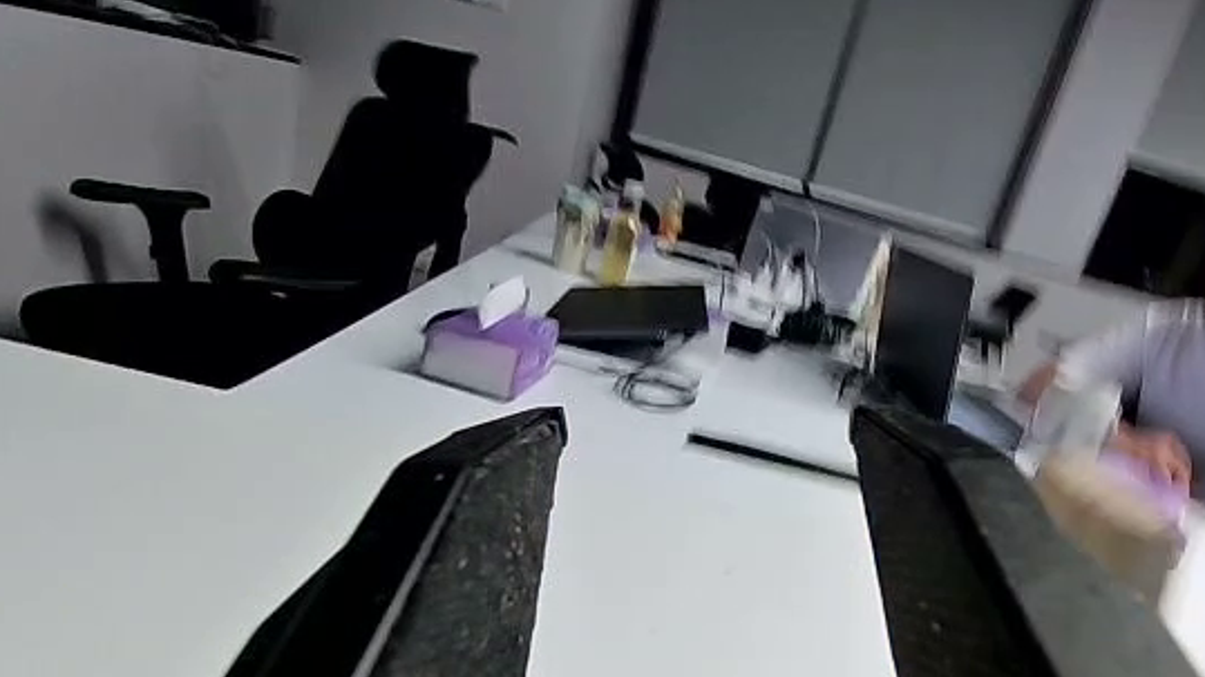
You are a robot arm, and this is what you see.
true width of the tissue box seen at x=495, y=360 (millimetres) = 65
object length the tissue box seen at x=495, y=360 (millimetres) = 120
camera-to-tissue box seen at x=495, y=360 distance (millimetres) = 628
